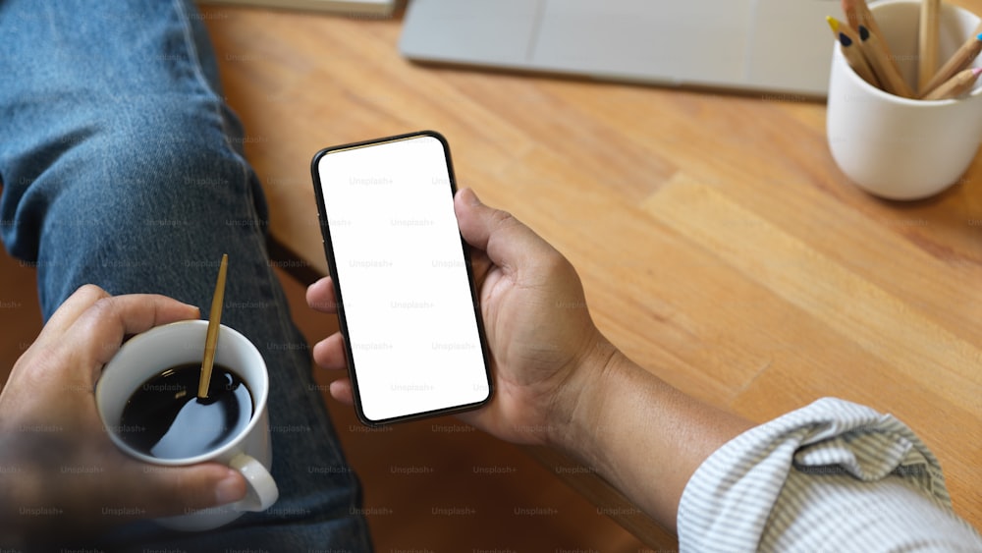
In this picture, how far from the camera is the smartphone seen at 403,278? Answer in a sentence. The distance from the camera to the smartphone seen at 403,278 comes out to 71 cm.
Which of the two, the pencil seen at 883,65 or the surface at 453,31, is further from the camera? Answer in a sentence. Between the pencil seen at 883,65 and the surface at 453,31, the greater distance from the camera belongs to the surface at 453,31.
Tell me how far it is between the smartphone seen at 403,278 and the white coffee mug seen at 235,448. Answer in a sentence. distance from the smartphone seen at 403,278 to the white coffee mug seen at 235,448 is roughly 15 cm
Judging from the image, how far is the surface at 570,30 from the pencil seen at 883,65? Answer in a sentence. The vector from the surface at 570,30 to the pencil seen at 883,65 has a length of 21 cm.
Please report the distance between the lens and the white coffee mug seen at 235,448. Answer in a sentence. The image puts the white coffee mug seen at 235,448 at a depth of 61 cm.
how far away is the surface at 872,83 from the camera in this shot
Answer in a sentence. The range from the camera to the surface at 872,83 is 72 cm.
